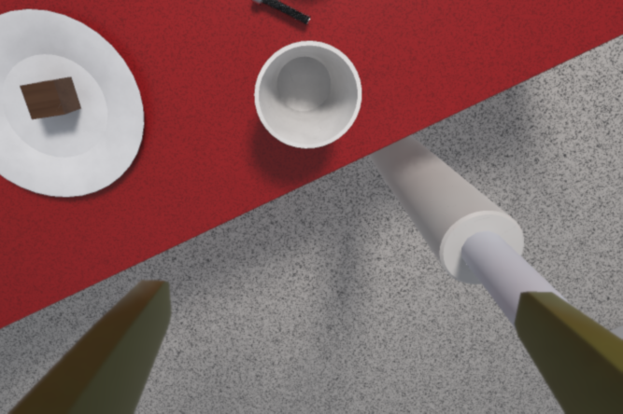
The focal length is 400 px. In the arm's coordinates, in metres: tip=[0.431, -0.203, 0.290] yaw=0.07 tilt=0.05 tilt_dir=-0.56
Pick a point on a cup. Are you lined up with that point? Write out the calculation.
Cup: at (307, 94)
Going straight down, the gripper lands at: (298, 90)
Offset right in the image ≈ 0.010 m
Offset up in the image ≈ -0.004 m
Image right, in the arm's axes = (cos(yaw), sin(yaw)) = (cos(0.07), sin(0.07)) = (0.998, 0.070)
Image up, in the arm's axes = (-sin(yaw), cos(yaw)) = (-0.070, 0.998)
Move = offset right × image right + offset up × image up = 0.010 × (0.998, 0.070) + (-0.004) × (-0.070, 0.998) = (0.010, -0.003) m
New position = tip + move = (0.431, -0.203) + (0.010, -0.003) = (0.441, -0.206) m
Distance to move = √(0.010² + (-0.003)²) = 0.010 m
Lined up (within 0.02 m)? 0.010 < 0.02, so yes
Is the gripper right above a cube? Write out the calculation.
Cube: at (50, 98)
Going straight down, the gripper lands at: (298, 90)
Offset right in the image ≈ -0.223 m
Offset up in the image ≈ -0.003 m
Image right, in the arm's axes = (cos(yaw), sin(yaw)) = (cos(0.07), sin(0.07)) = (0.998, 0.070)
Image up, in the arm's axes = (-sin(yaw), cos(yaw)) = (-0.070, 0.998)
Move = offset right × image right + offset up × image up = -0.223 × (0.998, 0.070) + (-0.003) × (-0.070, 0.998) = (-0.222, -0.019) m
New position = tip + move = (0.431, -0.203) + (-0.222, -0.019) = (0.209, -0.222) m
Distance to move = √((-0.222)² + (-0.019)²) = 0.223 m
Lined up (within 0.02 m)? 0.223 ≥ 0.02, so no
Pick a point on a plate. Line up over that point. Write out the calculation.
Plate: at (52, 143)
Going straight down, the gripper lands at: (298, 90)
Offset right in the image ≈ -0.247 m
Offset up in the image ≈ -0.054 m
Image right, in the arm's axes = (cos(yaw), sin(yaw)) = (cos(0.07), sin(0.07)) = (0.998, 0.070)
Image up, in the arm's axes = (-sin(yaw), cos(yaw)) = (-0.070, 0.998)
Move = offset right × image right + offset up × image up = -0.247 × (0.998, 0.070) + (-0.054) × (-0.070, 0.998) = (-0.243, -0.071) m
New position = tip + move = (0.431, -0.203) + (-0.243, -0.071) = (0.188, -0.274) m
Distance to move = √((-0.243)² + (-0.071)²) = 0.253 m
Lined up before moving (within 0.02 m)? 0.253 ≥ 0.02, so no
